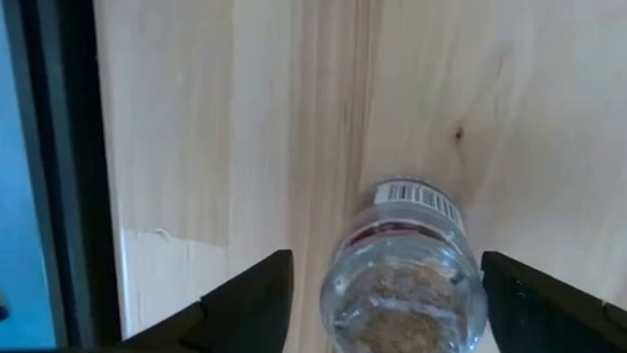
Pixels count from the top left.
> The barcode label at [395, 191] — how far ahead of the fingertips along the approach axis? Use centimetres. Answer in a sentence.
In the pointing direction, the distance still to close between the jaws and the barcode label at [395, 191] is 2.1cm.
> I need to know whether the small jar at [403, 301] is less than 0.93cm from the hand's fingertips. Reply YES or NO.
NO
